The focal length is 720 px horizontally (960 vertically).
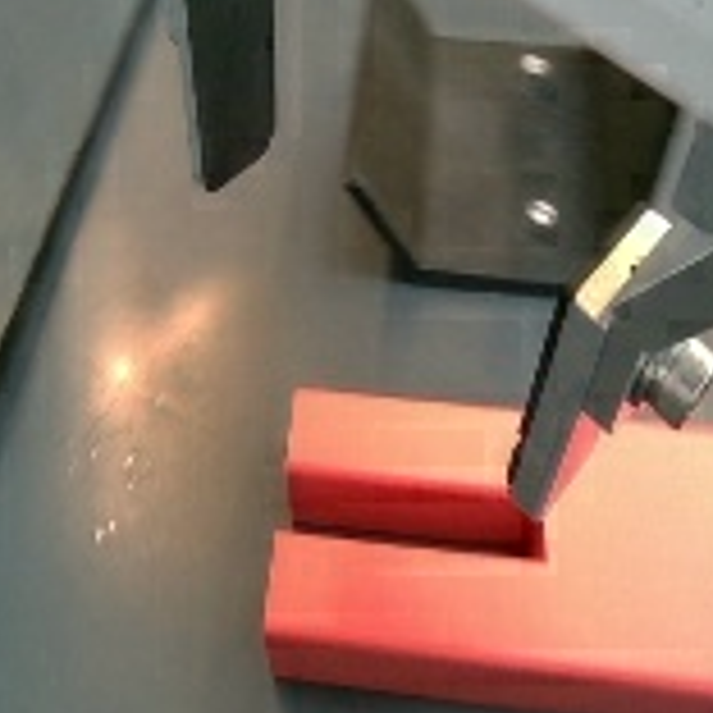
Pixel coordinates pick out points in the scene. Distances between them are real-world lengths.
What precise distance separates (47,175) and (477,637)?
0.219 meters

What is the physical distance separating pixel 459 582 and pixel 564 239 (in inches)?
5.18

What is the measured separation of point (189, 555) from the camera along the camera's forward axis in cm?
22.1

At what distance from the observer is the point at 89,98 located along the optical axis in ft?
1.050

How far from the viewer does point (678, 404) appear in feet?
0.340

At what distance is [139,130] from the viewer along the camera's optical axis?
0.330m

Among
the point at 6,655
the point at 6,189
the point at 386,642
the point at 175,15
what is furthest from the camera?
the point at 6,189

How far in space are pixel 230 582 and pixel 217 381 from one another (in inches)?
2.42

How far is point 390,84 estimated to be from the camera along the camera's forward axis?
11.74 inches

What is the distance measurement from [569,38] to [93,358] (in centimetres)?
25.2

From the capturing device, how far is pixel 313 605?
0.188 m

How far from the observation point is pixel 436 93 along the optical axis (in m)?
0.330

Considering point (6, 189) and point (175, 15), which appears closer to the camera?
point (175, 15)

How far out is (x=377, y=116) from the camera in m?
0.281

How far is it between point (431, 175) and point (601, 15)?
0.237 m

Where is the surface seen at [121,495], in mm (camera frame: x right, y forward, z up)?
(-78, 232, -35)

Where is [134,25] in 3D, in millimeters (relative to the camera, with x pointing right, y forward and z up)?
(-112, 364, 124)

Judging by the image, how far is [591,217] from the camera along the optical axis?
29.0 centimetres

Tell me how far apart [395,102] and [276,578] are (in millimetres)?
165

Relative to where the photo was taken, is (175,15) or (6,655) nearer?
(175,15)

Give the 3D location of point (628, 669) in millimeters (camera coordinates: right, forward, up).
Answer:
(69, 180, -60)

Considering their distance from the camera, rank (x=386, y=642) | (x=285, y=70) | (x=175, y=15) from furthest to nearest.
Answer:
(x=285, y=70), (x=386, y=642), (x=175, y=15)

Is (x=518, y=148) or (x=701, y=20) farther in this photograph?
(x=518, y=148)
